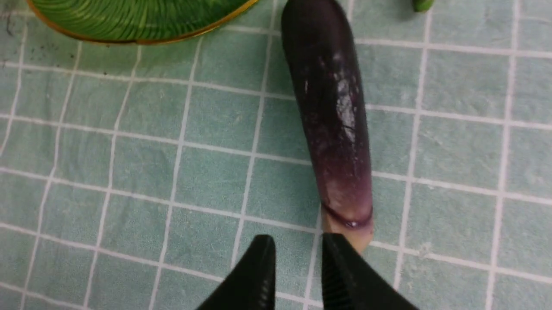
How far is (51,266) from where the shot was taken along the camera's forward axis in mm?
272

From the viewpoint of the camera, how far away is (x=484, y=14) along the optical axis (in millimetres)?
240

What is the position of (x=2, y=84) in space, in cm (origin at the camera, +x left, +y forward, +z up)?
(21.8, 30.2, 6.0)

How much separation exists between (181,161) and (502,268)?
0.202 m

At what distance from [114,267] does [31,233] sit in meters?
0.071

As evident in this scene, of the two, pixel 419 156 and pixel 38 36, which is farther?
pixel 38 36

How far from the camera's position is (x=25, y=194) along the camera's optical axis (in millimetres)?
284

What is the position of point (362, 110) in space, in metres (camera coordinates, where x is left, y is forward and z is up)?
(-0.043, 0.217, 0.029)

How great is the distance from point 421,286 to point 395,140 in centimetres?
8.6

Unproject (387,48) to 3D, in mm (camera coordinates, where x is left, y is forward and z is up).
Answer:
(-65, 248, 72)

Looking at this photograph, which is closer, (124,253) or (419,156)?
(419,156)

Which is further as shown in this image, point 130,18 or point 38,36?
point 38,36

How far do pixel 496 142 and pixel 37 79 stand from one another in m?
0.319

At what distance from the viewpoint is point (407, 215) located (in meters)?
0.229

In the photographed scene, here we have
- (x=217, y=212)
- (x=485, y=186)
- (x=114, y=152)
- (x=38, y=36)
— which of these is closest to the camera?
(x=485, y=186)

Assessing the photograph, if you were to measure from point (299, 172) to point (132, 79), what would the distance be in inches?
5.43

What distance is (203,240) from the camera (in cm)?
25.2

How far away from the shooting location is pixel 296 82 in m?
0.221

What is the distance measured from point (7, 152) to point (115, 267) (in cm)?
12.6

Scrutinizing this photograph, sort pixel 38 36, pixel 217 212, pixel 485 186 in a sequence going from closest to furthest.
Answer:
pixel 485 186, pixel 217 212, pixel 38 36

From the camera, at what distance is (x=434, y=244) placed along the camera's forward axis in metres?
0.223

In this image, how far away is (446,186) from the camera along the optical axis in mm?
227

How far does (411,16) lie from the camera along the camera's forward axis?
24.8cm
